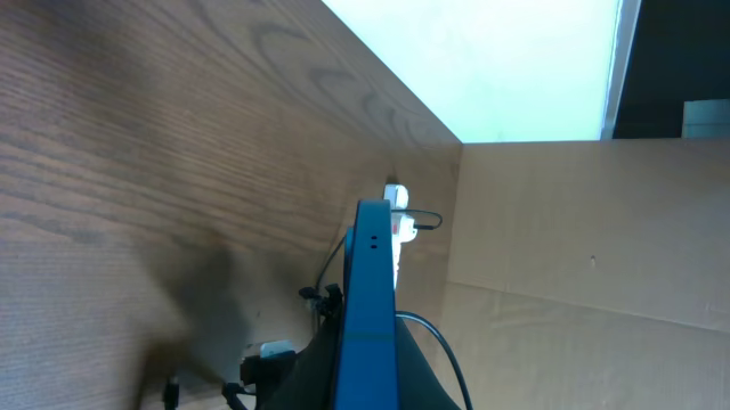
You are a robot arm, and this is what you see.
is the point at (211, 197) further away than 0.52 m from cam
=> no
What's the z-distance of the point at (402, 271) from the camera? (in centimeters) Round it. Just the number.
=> 80
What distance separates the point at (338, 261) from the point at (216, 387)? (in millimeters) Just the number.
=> 252
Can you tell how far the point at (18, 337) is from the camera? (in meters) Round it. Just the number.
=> 0.26
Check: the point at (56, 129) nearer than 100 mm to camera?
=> no
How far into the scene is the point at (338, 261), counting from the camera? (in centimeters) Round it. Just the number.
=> 60
